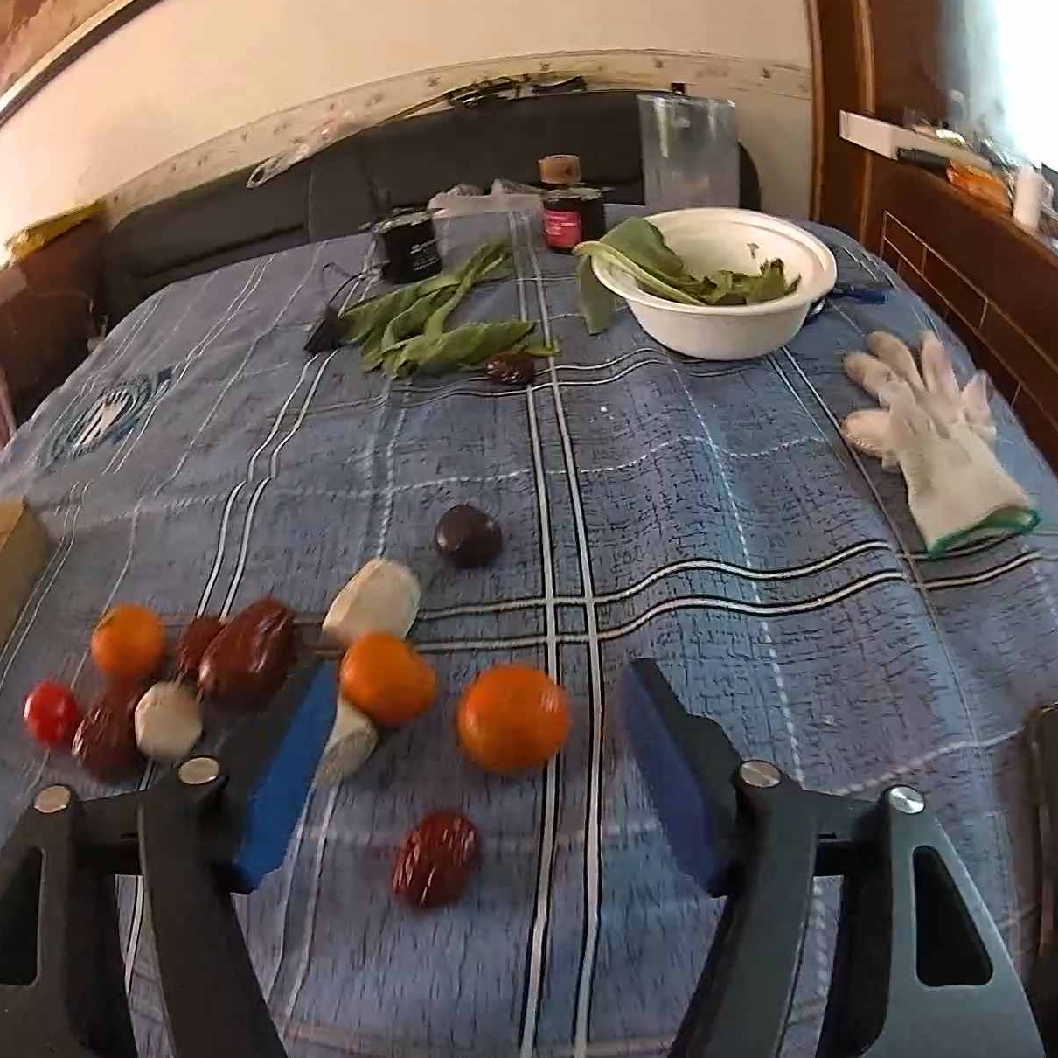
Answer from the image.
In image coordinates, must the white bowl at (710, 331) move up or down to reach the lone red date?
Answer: down
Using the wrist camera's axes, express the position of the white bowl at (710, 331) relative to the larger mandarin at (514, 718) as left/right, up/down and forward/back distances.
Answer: 11.3cm to the right, 15.7cm up, 10.7cm forward
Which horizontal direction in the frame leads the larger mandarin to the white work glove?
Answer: right
